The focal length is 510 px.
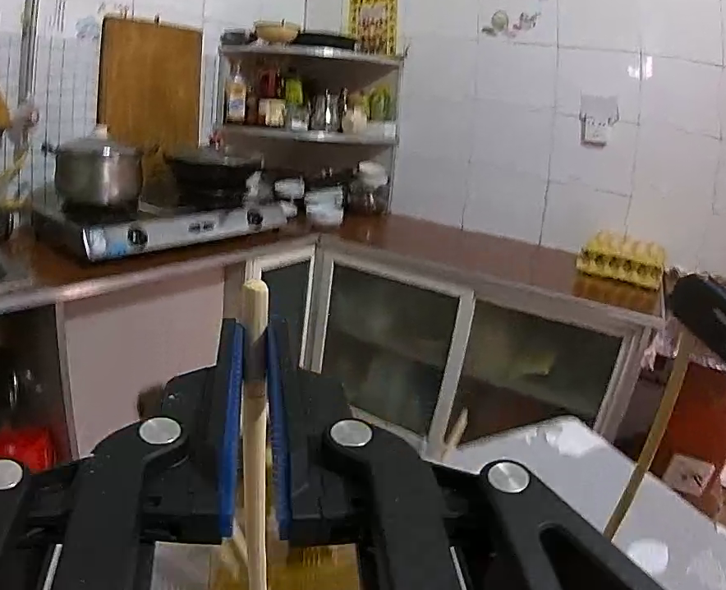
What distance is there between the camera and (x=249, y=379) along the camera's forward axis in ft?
0.381

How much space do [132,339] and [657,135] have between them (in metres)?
1.795

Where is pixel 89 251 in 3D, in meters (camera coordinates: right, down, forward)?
(-0.609, -0.086, 1.018)

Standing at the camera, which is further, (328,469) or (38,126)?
(38,126)

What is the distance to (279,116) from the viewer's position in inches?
72.72

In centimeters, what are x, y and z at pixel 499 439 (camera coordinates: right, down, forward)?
(19.0, 19.7, 65.7)

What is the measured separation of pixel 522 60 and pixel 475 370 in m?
1.127

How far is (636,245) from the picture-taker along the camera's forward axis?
4.972ft

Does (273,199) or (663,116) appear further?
(273,199)

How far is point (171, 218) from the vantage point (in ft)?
4.078

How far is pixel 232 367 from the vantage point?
100 mm

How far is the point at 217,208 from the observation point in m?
1.442

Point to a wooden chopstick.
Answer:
[257, 508]

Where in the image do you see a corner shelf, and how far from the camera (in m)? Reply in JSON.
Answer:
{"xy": [310, 96], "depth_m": 1.986}

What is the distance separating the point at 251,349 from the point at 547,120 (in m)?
1.875

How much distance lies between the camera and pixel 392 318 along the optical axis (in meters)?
1.619

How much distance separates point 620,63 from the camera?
152.4 cm

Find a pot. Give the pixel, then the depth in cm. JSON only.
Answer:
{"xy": [97, 174], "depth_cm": 111.8}

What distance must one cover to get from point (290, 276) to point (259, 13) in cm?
118.4

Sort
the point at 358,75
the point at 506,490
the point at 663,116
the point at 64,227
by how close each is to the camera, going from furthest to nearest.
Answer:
the point at 358,75, the point at 663,116, the point at 64,227, the point at 506,490
